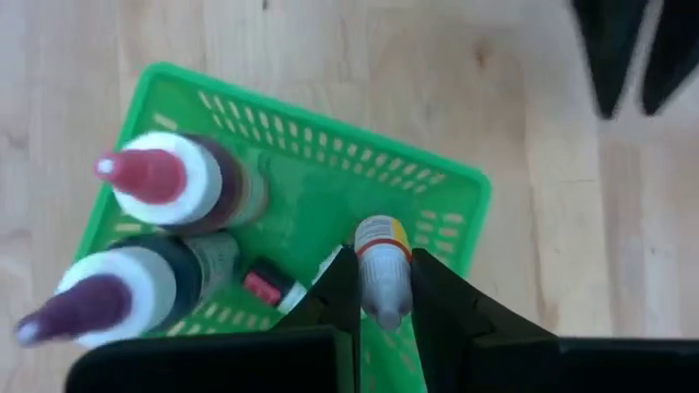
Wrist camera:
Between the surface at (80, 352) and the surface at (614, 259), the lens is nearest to the surface at (80, 352).
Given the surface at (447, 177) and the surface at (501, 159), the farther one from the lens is the surface at (501, 159).
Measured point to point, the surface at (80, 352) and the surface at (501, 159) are 25.8 cm apart.
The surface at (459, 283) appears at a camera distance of 8.0 cm.
